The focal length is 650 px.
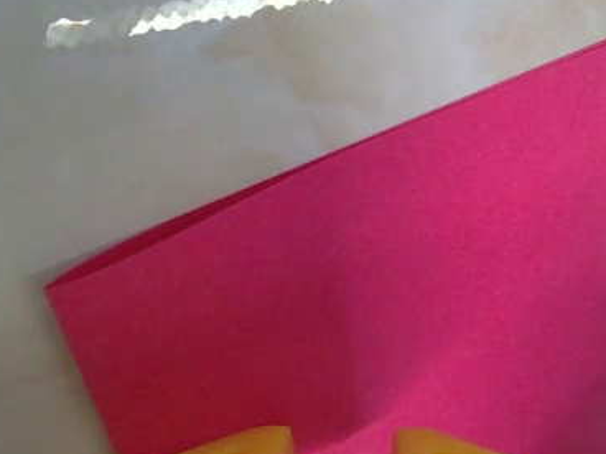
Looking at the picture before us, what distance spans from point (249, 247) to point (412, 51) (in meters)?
0.033

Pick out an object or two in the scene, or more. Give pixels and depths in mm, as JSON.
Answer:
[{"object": "sheet", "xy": [396, 249], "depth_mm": 90}]

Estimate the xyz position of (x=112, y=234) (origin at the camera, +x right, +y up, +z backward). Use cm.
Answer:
(-2.0, -0.1, -7.1)

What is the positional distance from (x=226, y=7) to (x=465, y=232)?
49 mm

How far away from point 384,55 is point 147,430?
0.179 feet

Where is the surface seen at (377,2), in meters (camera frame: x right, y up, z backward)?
(0.009, 0.027, -0.079)

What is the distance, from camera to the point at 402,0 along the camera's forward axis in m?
0.080

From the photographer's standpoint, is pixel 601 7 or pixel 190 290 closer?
pixel 190 290

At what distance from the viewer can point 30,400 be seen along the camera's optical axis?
72 mm

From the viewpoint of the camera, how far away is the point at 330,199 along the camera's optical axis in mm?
82

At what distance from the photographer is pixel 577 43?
9.9 cm

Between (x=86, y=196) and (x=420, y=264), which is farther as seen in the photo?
(x=420, y=264)

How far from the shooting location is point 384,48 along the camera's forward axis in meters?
0.081

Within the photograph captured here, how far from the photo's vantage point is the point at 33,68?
6.2 centimetres

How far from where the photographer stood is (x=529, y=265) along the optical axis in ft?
0.348

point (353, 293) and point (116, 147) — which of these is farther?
point (353, 293)

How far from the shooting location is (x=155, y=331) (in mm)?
75
